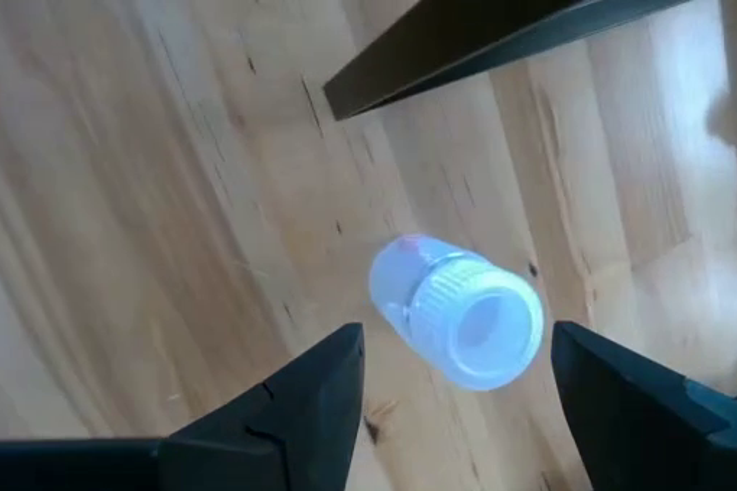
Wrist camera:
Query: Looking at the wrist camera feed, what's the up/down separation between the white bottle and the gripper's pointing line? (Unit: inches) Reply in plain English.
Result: Offset is 0.2 in up.
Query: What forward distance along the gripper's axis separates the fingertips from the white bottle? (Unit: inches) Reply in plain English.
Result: Close to 0.2 in.
